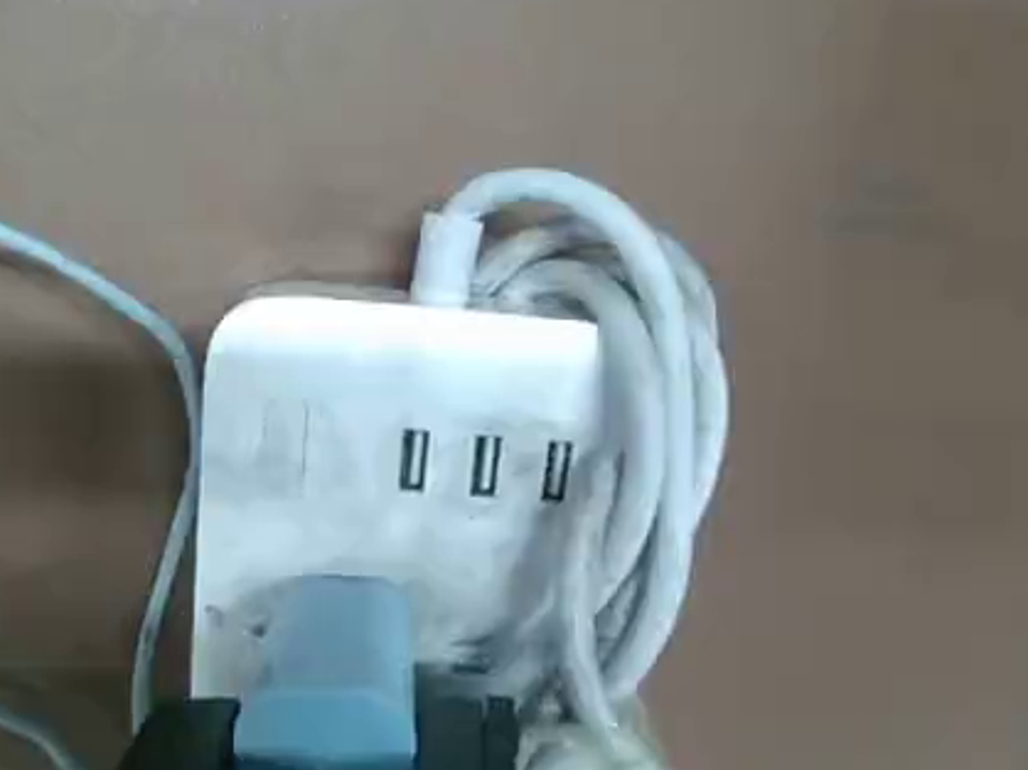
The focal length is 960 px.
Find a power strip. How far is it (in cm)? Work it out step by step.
Position in the image: (399, 444)
Edge pixels: (199, 491), (565, 509)
Size in the image = sqrt((565 - 199)^2 + (509 - 491)^2) = 366 px
Actual size ≈ 7.0 cm
Depth = focal length * actual size / size in the image = 960 * 7.0 / 366 = 18.4 cm
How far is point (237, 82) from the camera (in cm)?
18.7
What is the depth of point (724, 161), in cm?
21.9
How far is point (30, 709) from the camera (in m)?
0.209
